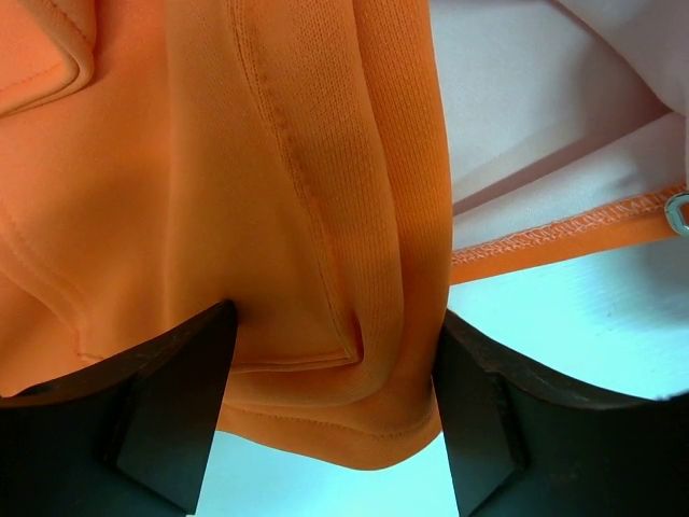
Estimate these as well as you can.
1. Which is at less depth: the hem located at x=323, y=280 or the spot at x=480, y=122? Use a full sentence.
Looking at the hem located at x=323, y=280 and the spot at x=480, y=122, what sits nearer the lens is the hem located at x=323, y=280.
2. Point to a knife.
I can't find the knife in this picture.
